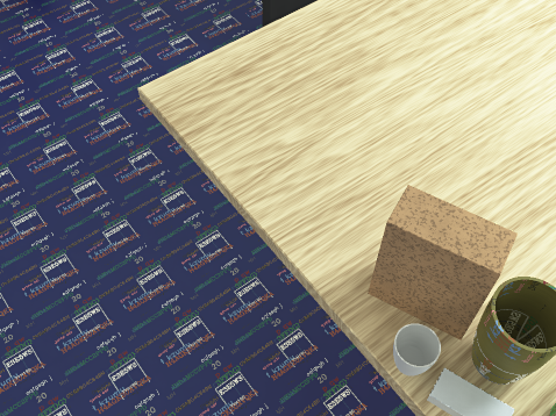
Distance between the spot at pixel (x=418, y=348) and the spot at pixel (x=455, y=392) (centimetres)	7.0
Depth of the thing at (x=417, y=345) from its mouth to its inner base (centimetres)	4.8
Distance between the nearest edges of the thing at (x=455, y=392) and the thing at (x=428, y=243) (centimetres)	5.3
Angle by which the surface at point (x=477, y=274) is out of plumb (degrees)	0
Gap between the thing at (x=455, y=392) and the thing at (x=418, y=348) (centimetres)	1.6
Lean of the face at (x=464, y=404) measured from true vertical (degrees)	90
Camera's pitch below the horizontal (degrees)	56
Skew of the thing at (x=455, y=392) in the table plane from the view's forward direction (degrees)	57
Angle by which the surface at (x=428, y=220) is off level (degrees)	0
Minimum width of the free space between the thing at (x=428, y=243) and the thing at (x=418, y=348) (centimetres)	3.2
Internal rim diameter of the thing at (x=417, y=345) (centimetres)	5.2
